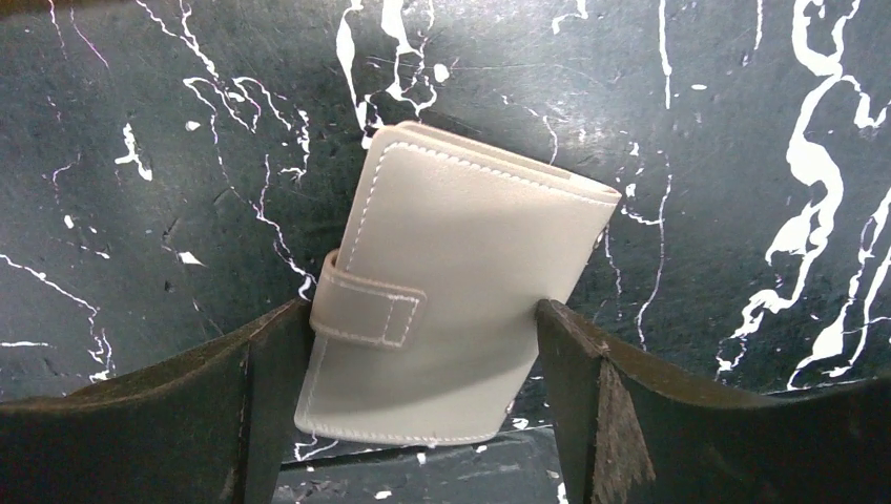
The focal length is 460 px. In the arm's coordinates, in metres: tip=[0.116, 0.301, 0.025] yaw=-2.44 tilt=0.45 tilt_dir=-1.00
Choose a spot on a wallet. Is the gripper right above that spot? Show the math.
Wallet: at (477, 223)
Spot straight below the gripper: (422, 310)
Gap right in the image ≈ 0.016 m
Gap up in the image ≈ 0.033 m
Image right, in the arm's axes = (cos(yaw), sin(yaw)) = (cos(-2.44), sin(-2.44)) = (-0.764, -0.645)
Image up, in the arm's axes = (-sin(yaw), cos(yaw)) = (0.645, -0.764)
Move = gap right × image right + gap up × image up = 0.016 × (-0.764, -0.645) + 0.033 × (0.645, -0.764) = (0.009, -0.036) m
Target = tip + move = (0.116, 0.301) + (0.009, -0.036) = (0.125, 0.265) m
Distance to move = √(0.009² + (-0.036)²) = 0.037 m
Lined up (within 0.02 m)? 0.037 ≥ 0.02, so no
